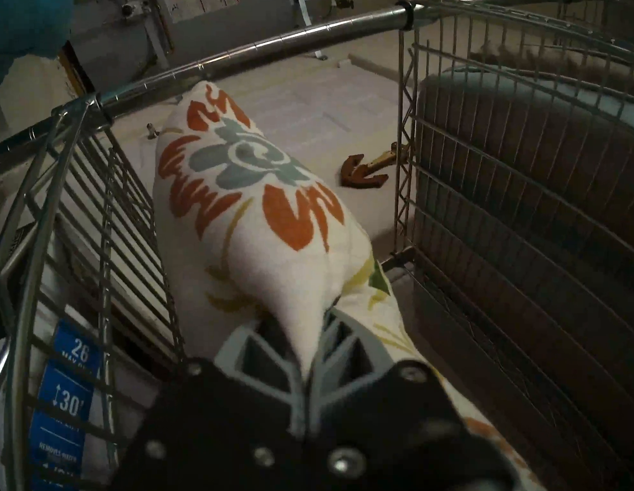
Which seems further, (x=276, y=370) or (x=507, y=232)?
(x=507, y=232)

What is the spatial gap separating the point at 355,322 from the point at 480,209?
352 millimetres

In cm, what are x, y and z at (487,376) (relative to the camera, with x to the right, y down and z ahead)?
(29.8, 23.1, 52.7)

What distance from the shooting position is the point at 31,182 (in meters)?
0.136

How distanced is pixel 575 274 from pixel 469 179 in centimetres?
16.0

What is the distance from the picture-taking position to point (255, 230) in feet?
0.331

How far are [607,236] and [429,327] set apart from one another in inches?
16.88

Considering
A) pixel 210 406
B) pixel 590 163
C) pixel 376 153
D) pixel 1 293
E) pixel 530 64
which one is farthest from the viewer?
pixel 376 153

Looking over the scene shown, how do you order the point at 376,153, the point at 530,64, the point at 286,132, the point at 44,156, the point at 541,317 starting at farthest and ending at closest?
the point at 286,132
the point at 376,153
the point at 541,317
the point at 530,64
the point at 44,156

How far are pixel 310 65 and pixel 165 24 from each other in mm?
806

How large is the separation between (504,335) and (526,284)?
11.3 cm

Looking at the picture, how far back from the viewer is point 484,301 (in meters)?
0.459

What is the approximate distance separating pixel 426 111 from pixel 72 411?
44.9cm

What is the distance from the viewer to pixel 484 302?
461 mm

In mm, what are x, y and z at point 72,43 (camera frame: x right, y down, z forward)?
(-1158, -945, 1162)

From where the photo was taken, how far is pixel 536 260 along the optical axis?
338 millimetres

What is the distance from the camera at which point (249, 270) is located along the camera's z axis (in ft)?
0.317

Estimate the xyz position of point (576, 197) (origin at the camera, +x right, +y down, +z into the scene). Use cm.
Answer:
(24.1, -4.1, 26.2)

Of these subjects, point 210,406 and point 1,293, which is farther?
point 1,293

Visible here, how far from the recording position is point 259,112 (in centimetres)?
139.2

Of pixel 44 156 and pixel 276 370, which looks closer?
pixel 276 370

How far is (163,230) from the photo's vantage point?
0.126 metres

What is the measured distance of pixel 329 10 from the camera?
1913 mm
